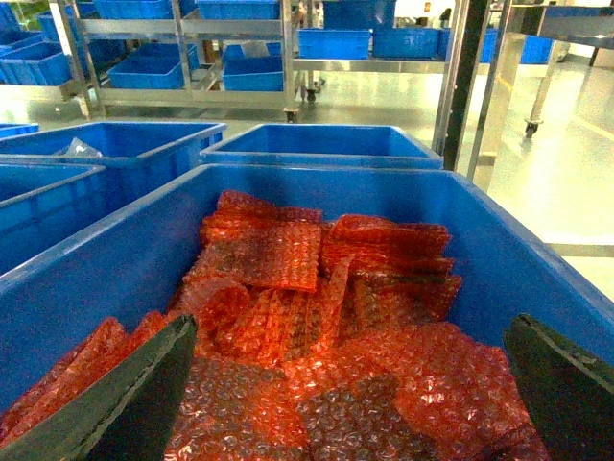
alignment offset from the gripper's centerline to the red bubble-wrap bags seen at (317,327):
0.9 centimetres left, 16.6 centimetres down
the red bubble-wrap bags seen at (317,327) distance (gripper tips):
24.2 centimetres
